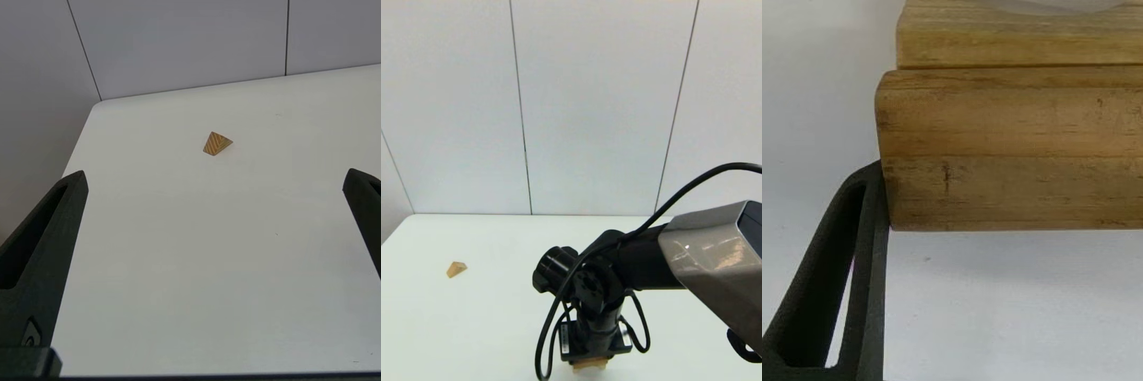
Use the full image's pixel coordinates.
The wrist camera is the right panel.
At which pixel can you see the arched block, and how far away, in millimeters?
(1047, 27), 126 millimeters

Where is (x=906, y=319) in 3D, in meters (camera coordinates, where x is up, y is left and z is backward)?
(-0.042, 0.015, -0.196)

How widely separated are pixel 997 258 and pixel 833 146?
58 millimetres

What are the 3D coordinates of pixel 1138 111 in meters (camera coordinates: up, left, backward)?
(0.016, -0.037, -0.118)

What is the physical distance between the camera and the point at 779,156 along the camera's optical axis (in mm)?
160

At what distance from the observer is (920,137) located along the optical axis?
0.124m

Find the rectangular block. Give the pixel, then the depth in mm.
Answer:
(1044, 149), 124 mm

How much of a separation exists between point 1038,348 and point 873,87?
0.103 m

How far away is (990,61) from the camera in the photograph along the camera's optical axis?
0.126 meters

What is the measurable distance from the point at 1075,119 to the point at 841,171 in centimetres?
6.9

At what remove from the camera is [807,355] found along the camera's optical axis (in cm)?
10.0

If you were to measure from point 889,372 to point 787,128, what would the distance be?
0.100m

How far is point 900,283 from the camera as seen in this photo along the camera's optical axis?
7.37 inches

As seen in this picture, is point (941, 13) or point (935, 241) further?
point (935, 241)

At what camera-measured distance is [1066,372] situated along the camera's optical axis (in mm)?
200

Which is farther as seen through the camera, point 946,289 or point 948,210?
point 946,289

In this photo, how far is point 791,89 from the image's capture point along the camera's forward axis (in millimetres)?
149

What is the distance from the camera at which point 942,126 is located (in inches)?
4.84
